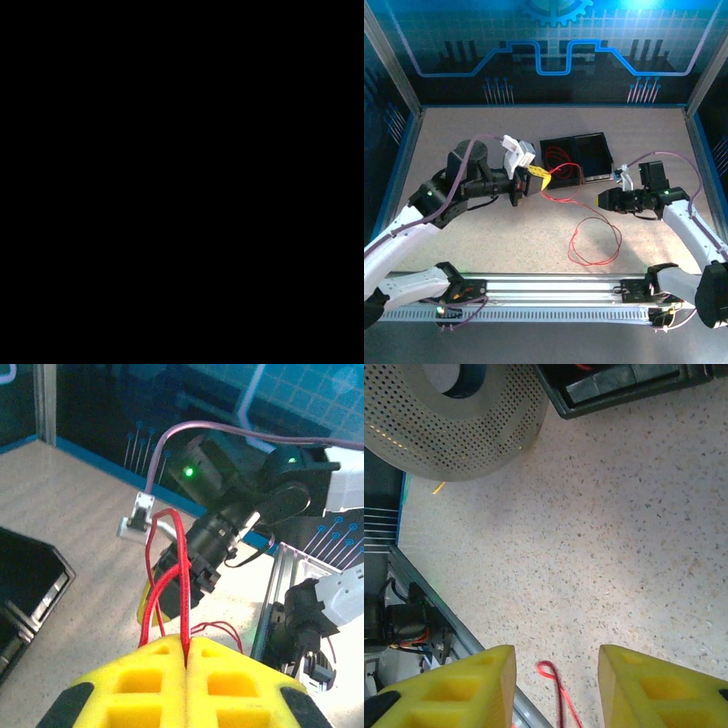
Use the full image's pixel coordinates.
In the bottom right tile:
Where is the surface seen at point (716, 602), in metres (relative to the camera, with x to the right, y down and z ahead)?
(0.106, 0.035, 0.181)

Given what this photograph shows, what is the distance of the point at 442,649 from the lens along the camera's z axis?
47.0 centimetres

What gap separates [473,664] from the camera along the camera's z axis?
0.08 meters

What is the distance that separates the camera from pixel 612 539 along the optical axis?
0.794ft

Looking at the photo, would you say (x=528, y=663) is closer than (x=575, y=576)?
No

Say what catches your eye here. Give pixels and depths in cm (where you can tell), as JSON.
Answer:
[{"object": "red cables", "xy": [550, 671]}, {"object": "grey perforated disc", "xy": [438, 424], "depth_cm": 25.5}]

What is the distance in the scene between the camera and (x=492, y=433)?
0.944ft

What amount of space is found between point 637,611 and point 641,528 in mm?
63

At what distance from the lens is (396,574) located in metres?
0.71

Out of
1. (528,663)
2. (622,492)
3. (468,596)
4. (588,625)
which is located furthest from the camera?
(468,596)

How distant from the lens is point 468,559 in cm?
43.2

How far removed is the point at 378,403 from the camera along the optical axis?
227 mm

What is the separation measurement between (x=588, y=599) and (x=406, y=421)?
0.21 m

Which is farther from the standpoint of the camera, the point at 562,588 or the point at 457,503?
the point at 457,503

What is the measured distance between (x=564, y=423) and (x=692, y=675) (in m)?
0.27

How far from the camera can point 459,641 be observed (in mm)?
450

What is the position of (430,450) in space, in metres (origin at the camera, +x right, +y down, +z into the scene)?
(-0.100, -0.083, 0.260)

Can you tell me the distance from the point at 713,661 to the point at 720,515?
90 mm
